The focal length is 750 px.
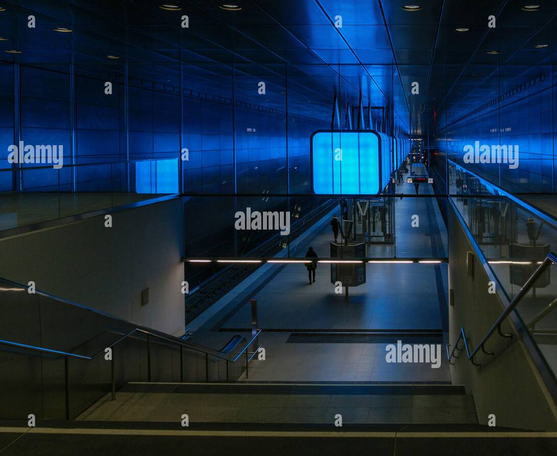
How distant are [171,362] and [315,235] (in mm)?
8276

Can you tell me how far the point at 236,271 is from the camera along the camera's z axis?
82.9 feet

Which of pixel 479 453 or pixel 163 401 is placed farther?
pixel 163 401

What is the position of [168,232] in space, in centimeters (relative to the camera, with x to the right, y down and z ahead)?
(-247, 11, 1678)

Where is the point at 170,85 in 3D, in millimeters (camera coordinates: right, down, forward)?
(-2725, -3606, 18942)

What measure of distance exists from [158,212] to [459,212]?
6.29m

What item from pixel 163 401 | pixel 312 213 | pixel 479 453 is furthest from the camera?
pixel 312 213

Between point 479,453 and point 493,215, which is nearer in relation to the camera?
point 479,453

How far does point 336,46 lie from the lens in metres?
14.0

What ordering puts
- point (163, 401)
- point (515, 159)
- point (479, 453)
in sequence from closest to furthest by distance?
point (479, 453) → point (163, 401) → point (515, 159)

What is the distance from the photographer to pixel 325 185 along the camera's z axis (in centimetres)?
1590

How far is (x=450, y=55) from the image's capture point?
50.7 ft

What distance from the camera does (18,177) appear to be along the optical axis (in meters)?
14.3

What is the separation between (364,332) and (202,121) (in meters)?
7.34

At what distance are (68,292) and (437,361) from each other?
808 cm

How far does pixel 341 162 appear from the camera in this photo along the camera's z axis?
1586 cm

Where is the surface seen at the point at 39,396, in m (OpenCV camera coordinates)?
(-2.23, 1.57, 6.90)

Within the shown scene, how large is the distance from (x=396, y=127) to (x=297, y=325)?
24.4 m

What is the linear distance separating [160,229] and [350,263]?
4580 millimetres

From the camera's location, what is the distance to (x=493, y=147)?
98.8 ft

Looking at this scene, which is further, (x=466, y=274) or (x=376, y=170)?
(x=376, y=170)

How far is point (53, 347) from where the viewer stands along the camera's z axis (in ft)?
28.3

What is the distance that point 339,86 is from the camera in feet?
66.7
